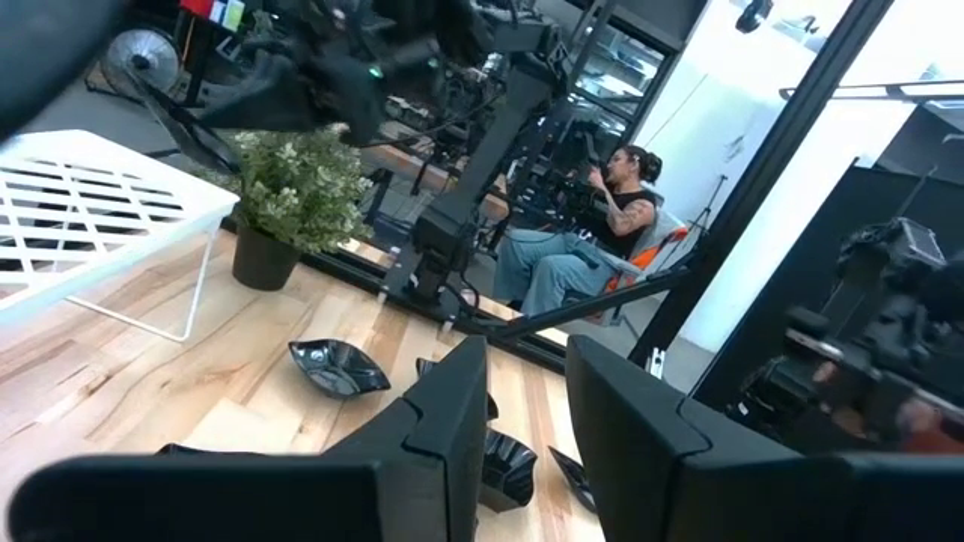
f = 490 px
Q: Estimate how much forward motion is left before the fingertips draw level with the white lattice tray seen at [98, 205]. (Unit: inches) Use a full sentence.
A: The remaining forward travel before the fingers are even with the white lattice tray seen at [98, 205] is 9.3 in.
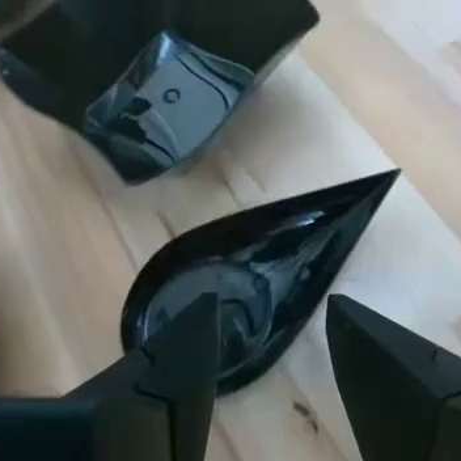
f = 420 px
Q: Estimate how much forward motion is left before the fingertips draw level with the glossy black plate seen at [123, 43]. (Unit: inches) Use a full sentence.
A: The remaining forward travel before the fingers are even with the glossy black plate seen at [123, 43] is 3.3 in.
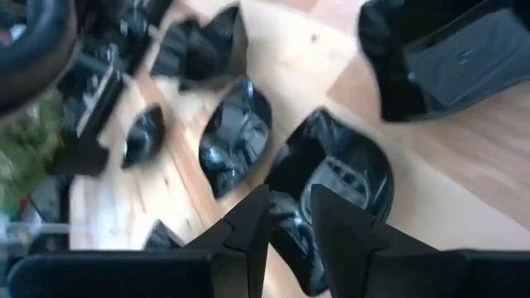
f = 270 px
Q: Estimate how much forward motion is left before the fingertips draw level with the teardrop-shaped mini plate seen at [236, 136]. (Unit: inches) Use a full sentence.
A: The remaining forward travel before the fingers are even with the teardrop-shaped mini plate seen at [236, 136] is 5.1 in.
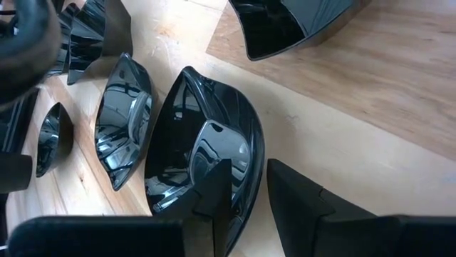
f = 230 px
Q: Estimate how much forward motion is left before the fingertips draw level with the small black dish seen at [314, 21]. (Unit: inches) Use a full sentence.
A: The remaining forward travel before the fingers are even with the small black dish seen at [314, 21] is 1.0 in.
